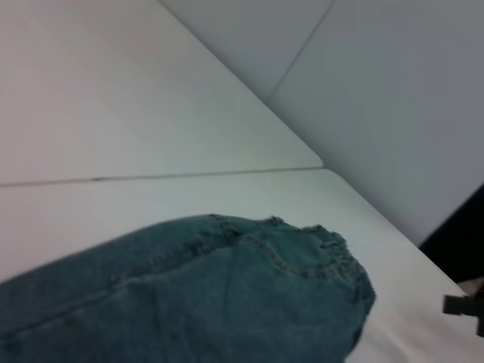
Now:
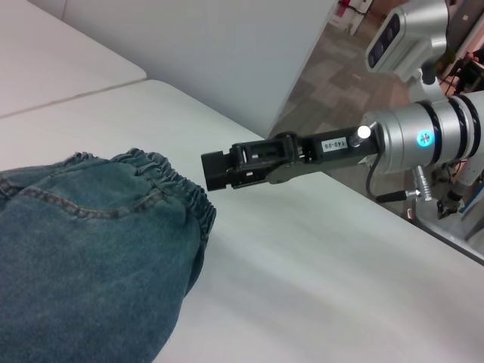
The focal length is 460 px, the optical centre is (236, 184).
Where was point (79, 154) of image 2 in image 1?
[274, 218]
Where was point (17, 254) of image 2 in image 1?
[242, 281]
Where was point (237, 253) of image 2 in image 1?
[385, 342]
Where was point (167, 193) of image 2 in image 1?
[343, 270]
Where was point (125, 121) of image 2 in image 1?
[304, 199]
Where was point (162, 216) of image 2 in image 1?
[338, 288]
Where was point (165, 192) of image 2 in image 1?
[342, 268]
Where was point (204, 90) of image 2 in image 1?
[369, 187]
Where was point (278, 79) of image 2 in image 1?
[445, 196]
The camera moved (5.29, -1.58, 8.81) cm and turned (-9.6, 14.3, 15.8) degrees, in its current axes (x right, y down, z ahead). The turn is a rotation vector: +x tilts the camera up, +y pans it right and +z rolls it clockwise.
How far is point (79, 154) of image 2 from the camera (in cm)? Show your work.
Same point in image 1: (274, 218)
Lens distortion: small
Without the rotation = (274, 218) rotated by (9.6, -14.3, -15.8) degrees = (157, 145)
Disparity in x = 157 - 79 = 78 px
Pixels from centre = 157 - 236 = -79 px
Depth = (focal length * move right - pixels from centre * move ahead) / disparity = (460 * 5.29 - (-79) * 8.81) / 78 = (2433.4 - (-695.99)) / 78 = 3129.39 / 78 = 40.1 cm
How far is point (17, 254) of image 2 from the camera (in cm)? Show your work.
Same point in image 1: (242, 281)
Lens distortion: small
Without the rotation = (242, 281) rotated by (9.6, -14.3, -15.8) degrees = (143, 215)
Disparity in x = 143 - 17 = 126 px
Pixels from centre = 143 - 236 = -93 px
Depth = (focal length * move right - pixels from centre * move ahead) / disparity = (460 * 5.29 - (-93) * 8.81) / 126 = (2433.4 - (-819.33)) / 126 = 3252.73 / 126 = 25.8 cm
